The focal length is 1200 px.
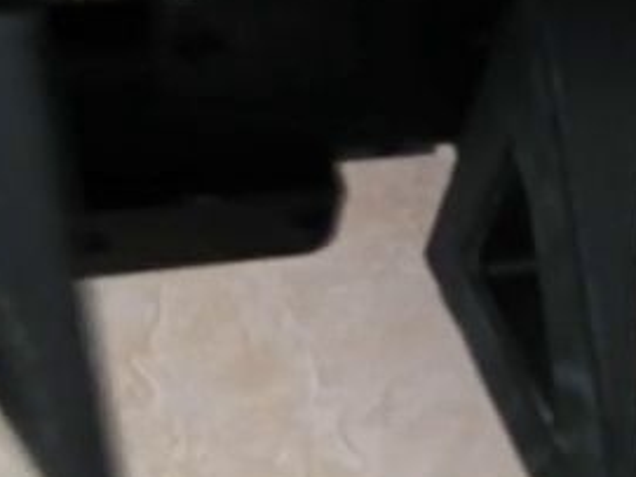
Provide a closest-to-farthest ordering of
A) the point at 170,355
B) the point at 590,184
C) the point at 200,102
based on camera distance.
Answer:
1. the point at 590,184
2. the point at 200,102
3. the point at 170,355

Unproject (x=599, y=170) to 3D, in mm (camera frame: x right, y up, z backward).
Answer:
(38, 9, -158)

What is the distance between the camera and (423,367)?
19.66 inches

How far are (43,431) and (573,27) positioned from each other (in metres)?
0.089

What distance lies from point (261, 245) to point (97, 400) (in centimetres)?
7.0

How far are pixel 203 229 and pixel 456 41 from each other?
53mm

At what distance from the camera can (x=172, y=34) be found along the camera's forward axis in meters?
0.162

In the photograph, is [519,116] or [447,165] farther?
[447,165]

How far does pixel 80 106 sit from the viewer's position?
7.05 inches

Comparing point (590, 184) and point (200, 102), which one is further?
point (200, 102)

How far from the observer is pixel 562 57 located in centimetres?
16.1

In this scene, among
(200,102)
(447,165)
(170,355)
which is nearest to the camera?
(200,102)

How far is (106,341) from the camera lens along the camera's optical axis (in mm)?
511

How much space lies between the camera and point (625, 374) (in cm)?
15.2

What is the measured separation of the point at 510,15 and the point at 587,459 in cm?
6.4

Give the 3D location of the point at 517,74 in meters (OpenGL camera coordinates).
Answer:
(0.029, 0.024, -0.171)

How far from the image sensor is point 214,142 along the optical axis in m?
0.191

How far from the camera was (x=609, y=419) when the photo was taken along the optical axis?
151 millimetres

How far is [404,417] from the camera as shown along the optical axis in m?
0.484

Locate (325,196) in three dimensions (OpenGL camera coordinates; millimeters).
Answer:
(1, 7, -199)

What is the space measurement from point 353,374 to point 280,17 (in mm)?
347

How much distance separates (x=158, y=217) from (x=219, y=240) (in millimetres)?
13
